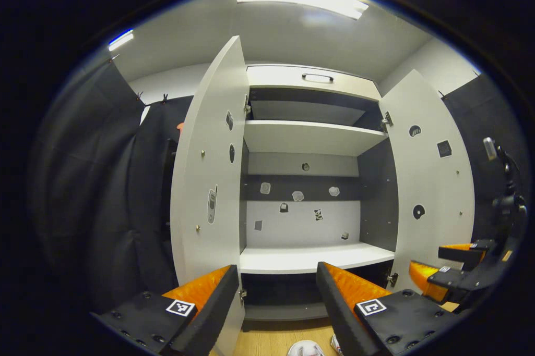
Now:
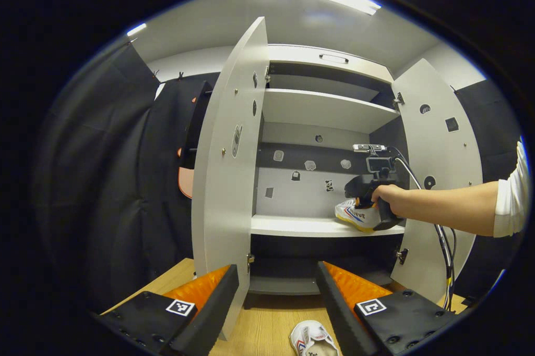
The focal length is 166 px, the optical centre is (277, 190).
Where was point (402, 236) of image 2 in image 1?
[392, 262]
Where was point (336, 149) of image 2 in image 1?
[324, 177]
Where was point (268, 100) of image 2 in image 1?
[250, 132]
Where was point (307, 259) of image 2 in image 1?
[300, 287]
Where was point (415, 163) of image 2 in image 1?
[404, 190]
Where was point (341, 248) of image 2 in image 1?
hidden
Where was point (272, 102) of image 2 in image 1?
[254, 133]
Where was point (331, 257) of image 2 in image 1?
hidden
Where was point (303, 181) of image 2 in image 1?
[291, 212]
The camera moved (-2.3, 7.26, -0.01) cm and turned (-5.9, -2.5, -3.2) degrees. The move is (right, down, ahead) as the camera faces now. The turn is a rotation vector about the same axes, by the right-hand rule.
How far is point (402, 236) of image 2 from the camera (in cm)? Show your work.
In image 1: (392, 262)
Lens distortion: too large to triangulate
Depth ≈ 38.4 cm
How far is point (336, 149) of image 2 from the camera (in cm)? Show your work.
In image 1: (324, 177)
Lens distortion: too large to triangulate
Depth ≈ 63.8 cm
